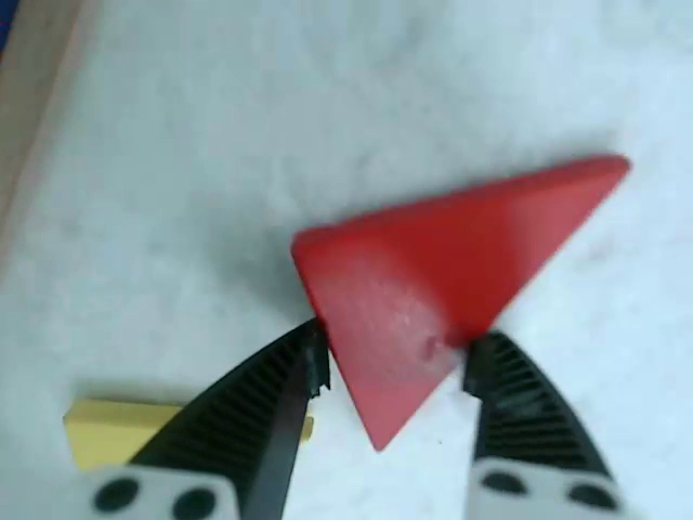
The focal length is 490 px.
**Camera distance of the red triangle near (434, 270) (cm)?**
10.2 cm, roughly.

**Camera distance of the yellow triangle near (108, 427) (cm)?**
12.8 cm, roughly.

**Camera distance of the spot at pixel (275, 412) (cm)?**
9.2 cm, roughly.

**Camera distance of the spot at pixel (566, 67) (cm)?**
8.4 cm, roughly.

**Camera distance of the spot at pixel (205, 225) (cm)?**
10.5 cm, roughly.

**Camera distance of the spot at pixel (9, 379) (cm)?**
13.4 cm, roughly.

